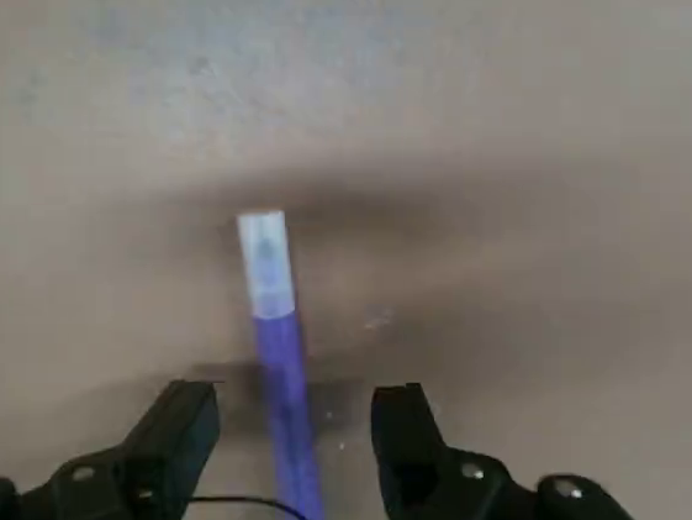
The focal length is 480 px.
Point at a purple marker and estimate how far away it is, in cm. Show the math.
Pixel: (284, 394)
Edges: (259, 213), (302, 512)
Apparent size = √((302 - 259)² + (512 - 213)²) = 302 px
Actual size ≈ 11.6 cm
Depth = focal length · actual size / apparent size = 480 · 11.6 / 302 = 18.4 cm
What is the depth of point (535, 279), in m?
0.175
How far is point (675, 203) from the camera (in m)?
0.171
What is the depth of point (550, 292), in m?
0.176
